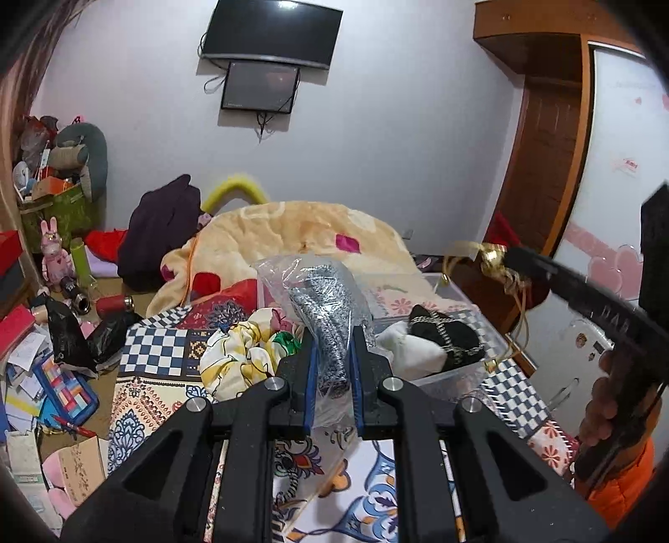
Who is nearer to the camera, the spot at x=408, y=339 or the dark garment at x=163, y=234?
spot at x=408, y=339

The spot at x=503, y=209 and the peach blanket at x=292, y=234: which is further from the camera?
spot at x=503, y=209

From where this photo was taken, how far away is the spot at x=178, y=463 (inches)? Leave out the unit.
1.6

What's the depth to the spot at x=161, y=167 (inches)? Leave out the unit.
46.2

